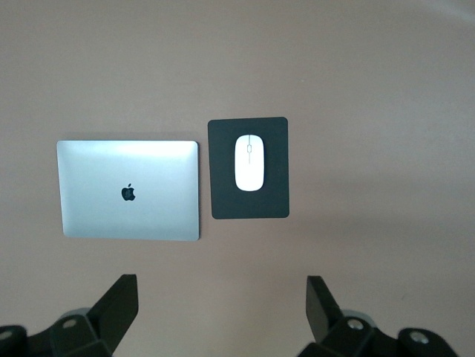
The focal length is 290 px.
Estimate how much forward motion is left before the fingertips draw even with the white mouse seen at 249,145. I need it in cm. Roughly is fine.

Approximately 42 cm.

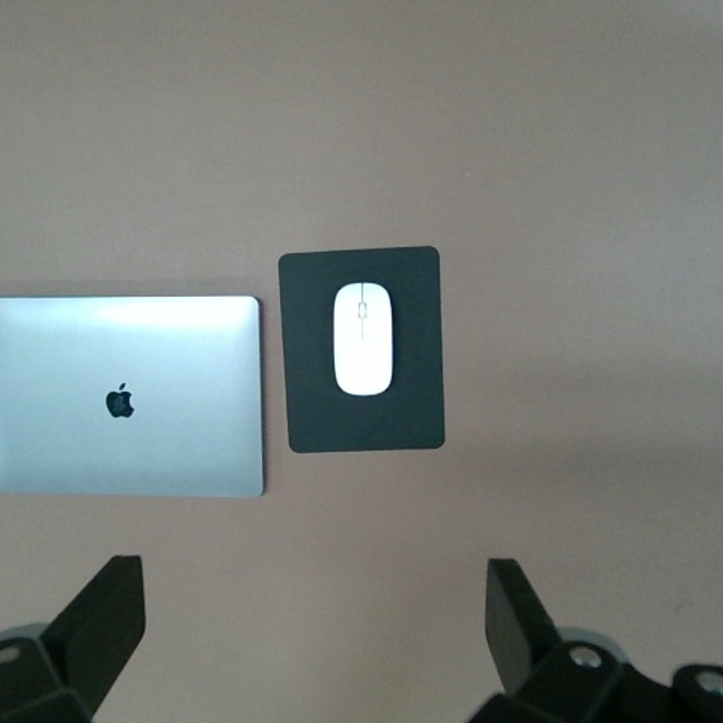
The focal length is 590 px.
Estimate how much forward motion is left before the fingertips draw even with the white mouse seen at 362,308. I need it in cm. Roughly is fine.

Approximately 43 cm.

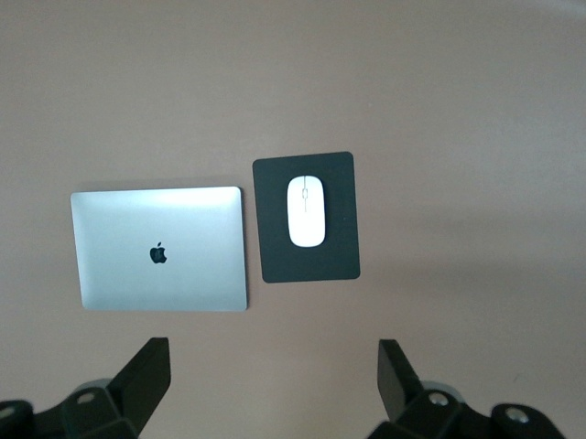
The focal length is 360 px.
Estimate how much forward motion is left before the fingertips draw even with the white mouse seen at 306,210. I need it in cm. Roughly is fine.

Approximately 41 cm.

